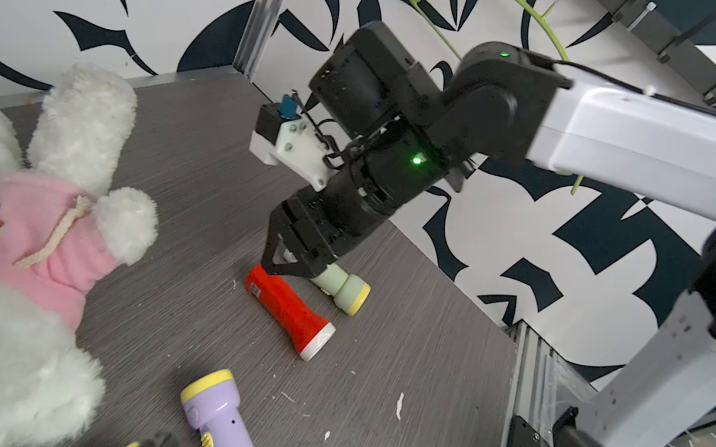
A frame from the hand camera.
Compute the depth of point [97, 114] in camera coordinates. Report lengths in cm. I'd say 35.8 centimeters.
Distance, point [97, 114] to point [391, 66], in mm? Estimated: 271 millimeters.
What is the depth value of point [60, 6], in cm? It's 47.3 centimeters away.
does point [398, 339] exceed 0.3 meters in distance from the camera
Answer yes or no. Yes.
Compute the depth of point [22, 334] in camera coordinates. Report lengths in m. Approximately 0.251 meters.
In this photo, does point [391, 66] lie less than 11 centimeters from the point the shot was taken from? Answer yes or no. No.
